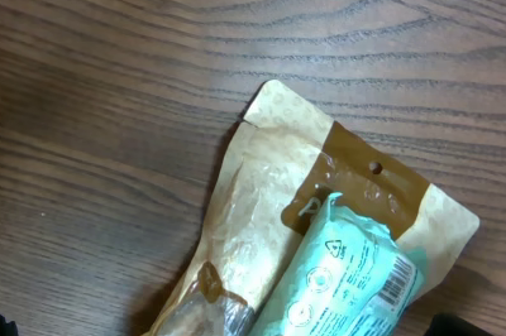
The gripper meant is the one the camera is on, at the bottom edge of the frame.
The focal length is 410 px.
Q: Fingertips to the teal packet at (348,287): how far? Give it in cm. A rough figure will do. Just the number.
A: 13
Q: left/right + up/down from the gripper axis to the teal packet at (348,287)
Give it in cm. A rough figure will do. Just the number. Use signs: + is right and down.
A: 7, 6
